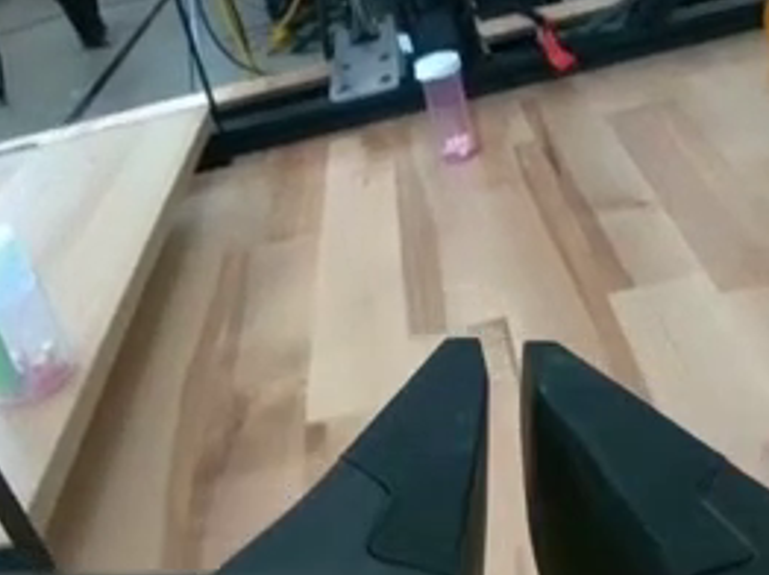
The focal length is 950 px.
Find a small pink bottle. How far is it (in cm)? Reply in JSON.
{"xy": [438, 68], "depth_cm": 56.8}
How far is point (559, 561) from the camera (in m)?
0.084
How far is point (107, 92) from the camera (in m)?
3.465
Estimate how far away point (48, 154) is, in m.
0.631
